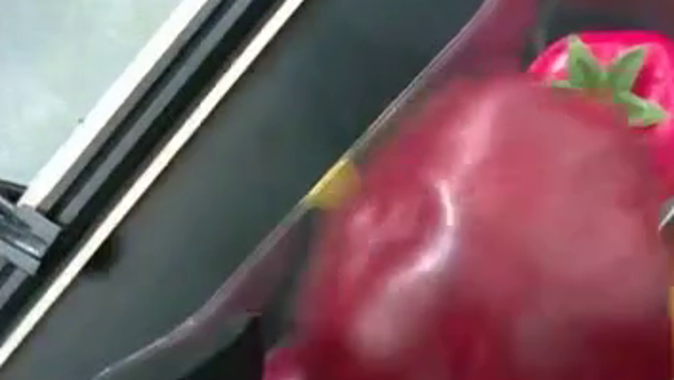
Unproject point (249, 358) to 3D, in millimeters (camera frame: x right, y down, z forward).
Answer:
(-13, 26, 99)

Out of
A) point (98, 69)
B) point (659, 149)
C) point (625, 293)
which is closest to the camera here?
point (625, 293)

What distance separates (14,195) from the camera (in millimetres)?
339

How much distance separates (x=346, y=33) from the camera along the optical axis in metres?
0.31

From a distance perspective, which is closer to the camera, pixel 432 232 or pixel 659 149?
pixel 432 232

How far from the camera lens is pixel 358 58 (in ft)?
1.00

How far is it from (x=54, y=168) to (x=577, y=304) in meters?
0.28

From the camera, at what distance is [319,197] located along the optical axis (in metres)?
0.30

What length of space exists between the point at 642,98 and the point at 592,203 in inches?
3.89

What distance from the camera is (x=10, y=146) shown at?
1452 millimetres

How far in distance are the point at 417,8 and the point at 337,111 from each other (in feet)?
0.20

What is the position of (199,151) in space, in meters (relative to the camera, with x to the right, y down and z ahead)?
(-0.065, -0.018, 0.320)

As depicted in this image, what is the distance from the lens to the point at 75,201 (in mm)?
319

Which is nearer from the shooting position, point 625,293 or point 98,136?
point 625,293

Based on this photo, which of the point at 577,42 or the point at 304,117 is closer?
the point at 577,42

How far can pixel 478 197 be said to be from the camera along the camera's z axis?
0.12 metres

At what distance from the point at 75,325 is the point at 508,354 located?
0.26 metres

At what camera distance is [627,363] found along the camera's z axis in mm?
114

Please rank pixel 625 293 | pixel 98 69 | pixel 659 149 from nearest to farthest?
pixel 625 293
pixel 659 149
pixel 98 69

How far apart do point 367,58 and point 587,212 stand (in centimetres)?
19.9

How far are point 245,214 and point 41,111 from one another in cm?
129.1

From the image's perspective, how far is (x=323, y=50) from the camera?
1.019ft

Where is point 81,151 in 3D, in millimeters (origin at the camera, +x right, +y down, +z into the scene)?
(-121, -18, 321)
